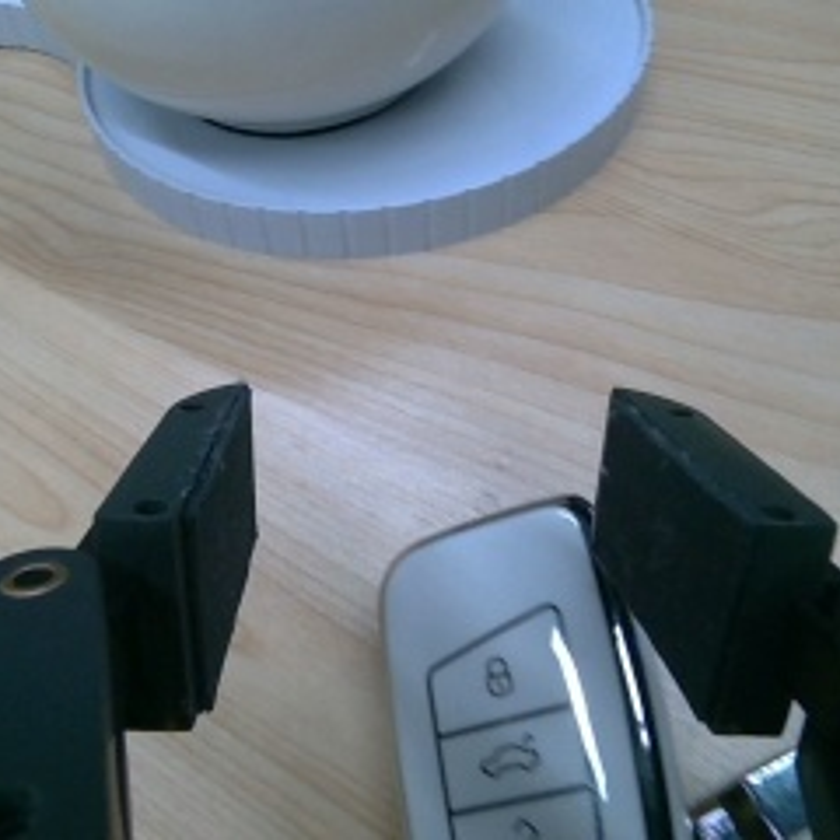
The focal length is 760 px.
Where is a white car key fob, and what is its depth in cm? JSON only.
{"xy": [533, 761], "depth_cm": 10.4}
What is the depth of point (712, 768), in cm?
12.0
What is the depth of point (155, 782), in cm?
12.9
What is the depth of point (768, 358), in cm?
16.5
